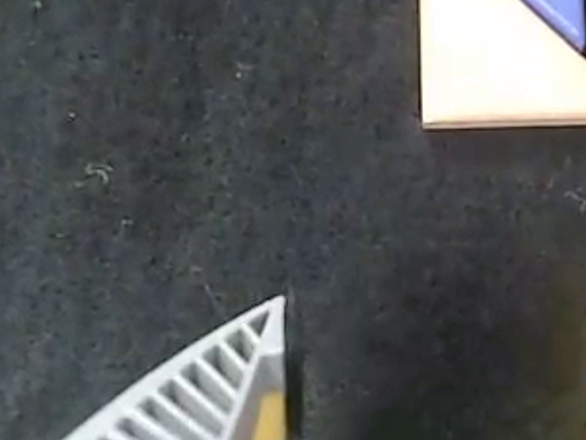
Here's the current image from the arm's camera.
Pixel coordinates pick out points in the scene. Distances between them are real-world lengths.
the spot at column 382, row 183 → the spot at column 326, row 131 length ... 13 mm
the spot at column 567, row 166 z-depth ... 143 mm
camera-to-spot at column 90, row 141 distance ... 154 mm
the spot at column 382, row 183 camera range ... 147 mm
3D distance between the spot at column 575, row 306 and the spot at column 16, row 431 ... 95 mm
